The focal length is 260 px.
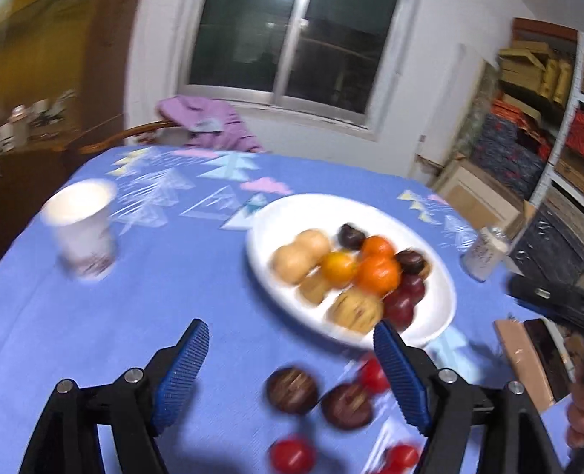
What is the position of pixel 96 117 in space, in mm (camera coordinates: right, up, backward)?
(-832, 534, -807)

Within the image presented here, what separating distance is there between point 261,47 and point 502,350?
1.526 m

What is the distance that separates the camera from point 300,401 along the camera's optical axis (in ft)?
0.512

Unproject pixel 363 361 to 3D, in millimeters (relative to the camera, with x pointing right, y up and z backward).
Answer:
(67, -114, -215)

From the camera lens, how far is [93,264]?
19.9 cm

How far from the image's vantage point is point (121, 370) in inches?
5.99

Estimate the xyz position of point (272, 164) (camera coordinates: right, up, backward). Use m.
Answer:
(-0.039, 0.149, -0.518)

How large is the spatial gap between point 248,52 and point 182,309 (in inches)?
55.51

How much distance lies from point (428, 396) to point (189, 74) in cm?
156.9

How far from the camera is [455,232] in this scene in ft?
1.634

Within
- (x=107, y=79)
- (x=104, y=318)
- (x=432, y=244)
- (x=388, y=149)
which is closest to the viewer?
(x=104, y=318)

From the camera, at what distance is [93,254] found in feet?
0.638

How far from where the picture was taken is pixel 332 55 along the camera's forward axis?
1179 mm

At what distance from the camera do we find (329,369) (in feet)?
0.666

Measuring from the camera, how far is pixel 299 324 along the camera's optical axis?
9.28 inches

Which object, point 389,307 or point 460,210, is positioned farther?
point 460,210

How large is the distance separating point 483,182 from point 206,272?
4.841ft

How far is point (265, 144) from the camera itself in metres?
1.332

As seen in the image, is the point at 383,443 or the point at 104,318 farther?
the point at 104,318

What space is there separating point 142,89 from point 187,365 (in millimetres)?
1432

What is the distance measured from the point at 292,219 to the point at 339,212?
3.19 inches

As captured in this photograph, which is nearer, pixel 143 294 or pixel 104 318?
pixel 104 318

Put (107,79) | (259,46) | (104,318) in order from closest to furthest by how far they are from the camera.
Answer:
(104,318)
(107,79)
(259,46)
